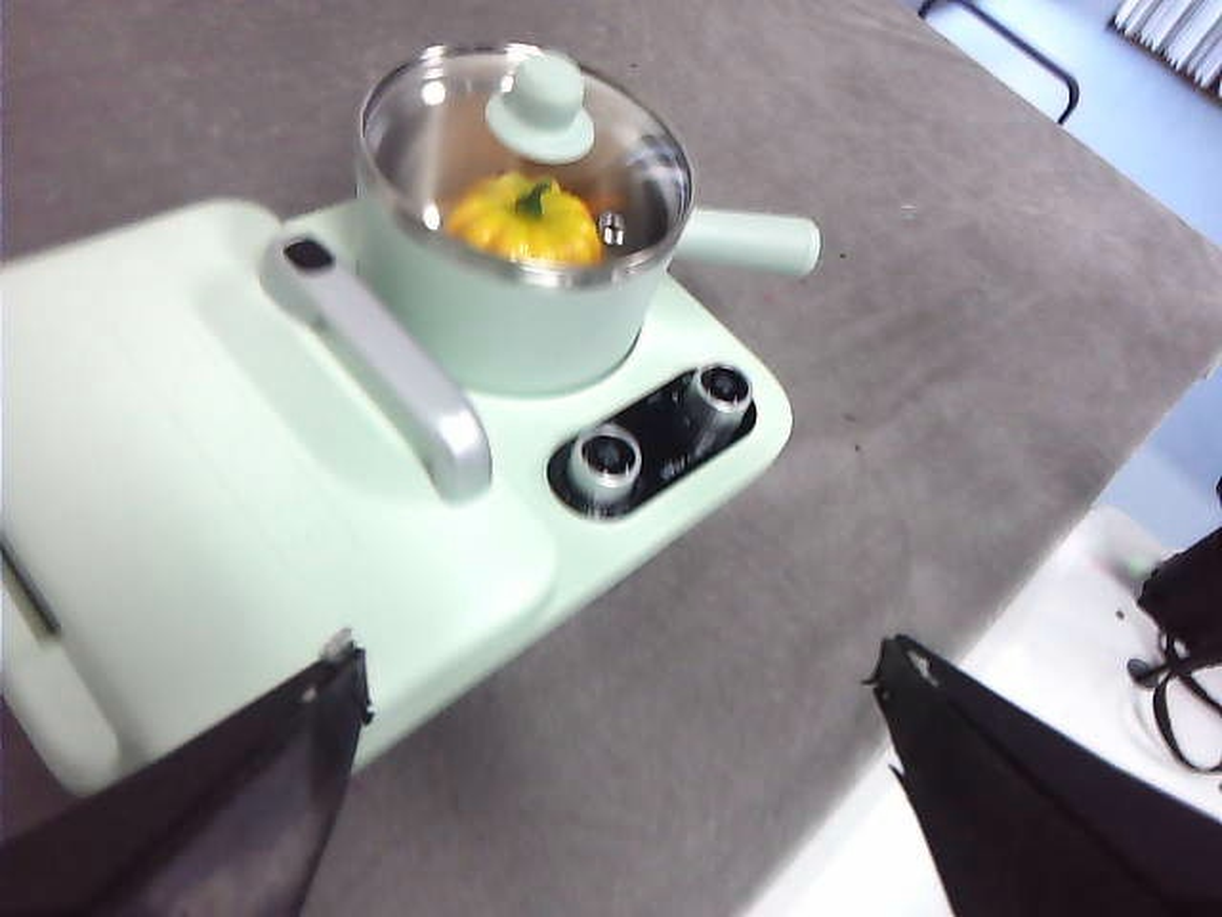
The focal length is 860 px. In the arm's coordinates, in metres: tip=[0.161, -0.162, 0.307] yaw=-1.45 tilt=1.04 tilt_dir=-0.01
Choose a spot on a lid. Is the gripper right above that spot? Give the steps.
Lid: pixel (455, 119)
Where the gripper would land: below the picture
Offset right in the picture ≈ -0.054 m
Offset up in the picture ≈ 0.325 m
Picture right, in the arm's axes = (cos(yaw), sin(yaw)) = (cos(-1.45), sin(-1.45)) = (0.121, -0.993)
Picture up, in the arm's axes = (-sin(yaw), cos(yaw)) = (0.993, 0.121)
Move = offset right × picture right + offset up × picture up = -0.054 × (0.121, -0.993) + 0.325 × (0.993, 0.121) = (0.316, 0.093) m
New position = tip + move = (0.161, -0.162) + (0.316, 0.093) = (0.477, -0.069) m
Distance to move = √(0.316² + 0.093²) = 0.329 m
Lined up (within 0.02 m)? 0.329 ≥ 0.02, so no
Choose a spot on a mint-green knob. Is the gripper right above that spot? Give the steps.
Mint-green knob: pixel (541, 119)
Where the gripper would land: below the picture
Offset right in the picture ≈ -0.016 m
Offset up in the picture ≈ 0.294 m
Picture right, in the arm's axes = (cos(yaw), sin(yaw)) = (cos(-1.45), sin(-1.45)) = (0.121, -0.993)
Picture up, in the arm's axes = (-sin(yaw), cos(yaw)) = (0.993, 0.121)
Move = offset right × picture right + offset up × picture up = -0.016 × (0.121, -0.993) + 0.294 × (0.993, 0.121) = (0.290, 0.051) m
New position = tip + move = (0.161, -0.162) + (0.290, 0.051) = (0.451, -0.111) m
Distance to move = √(0.290² + 0.051²) = 0.294 m
Lined up (within 0.02 m)? 0.294 ≥ 0.02, so no
